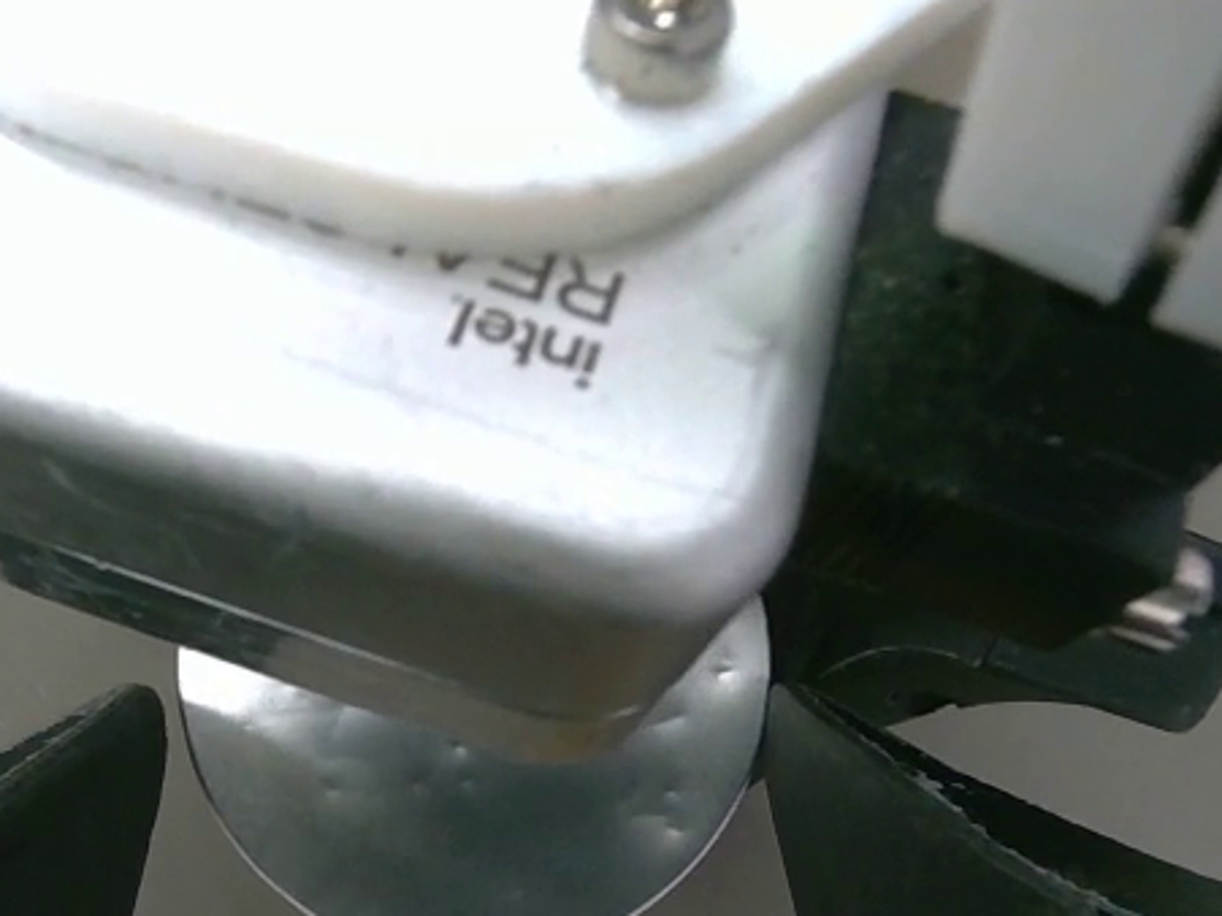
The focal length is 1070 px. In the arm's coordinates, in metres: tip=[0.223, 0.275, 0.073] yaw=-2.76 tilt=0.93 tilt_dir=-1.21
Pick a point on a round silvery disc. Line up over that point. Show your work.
Round silvery disc: pixel (426, 846)
Where the gripper would land: (463, 727)
Offset right in the image ≈ -0.004 m
Offset up in the image ≈ -0.016 m
Image right, in the arm's axes = (cos(yaw), sin(yaw)) = (cos(-2.76), sin(-2.76)) = (-0.928, -0.372)
Image up, in the arm's axes = (-sin(yaw), cos(yaw)) = (0.372, -0.928)
Move = offset right × image right + offset up × image up = -0.004 × (-0.928, -0.372) + (-0.016) × (0.372, -0.928) = (-0.002, 0.016) m
Goal = tip + move = (0.223, 0.275) + (-0.002, 0.016) = (0.221, 0.291) m
Length of the move = √((-0.002)² + 0.016²) = 0.016 m
Already lined up (within 0.02 m)? 0.016 < 0.02, so yes
